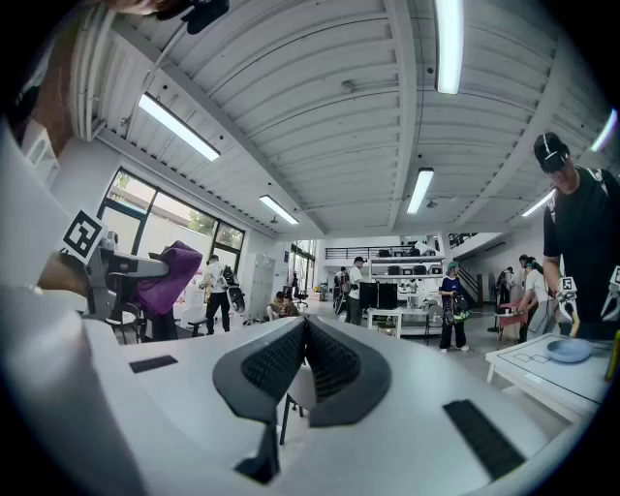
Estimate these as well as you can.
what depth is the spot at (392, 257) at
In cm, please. 318.0 centimeters.
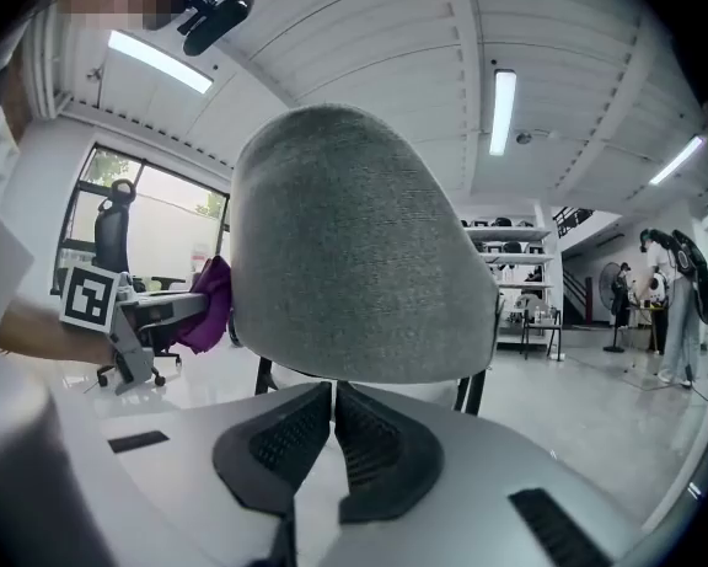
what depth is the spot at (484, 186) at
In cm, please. 302.4 centimeters.
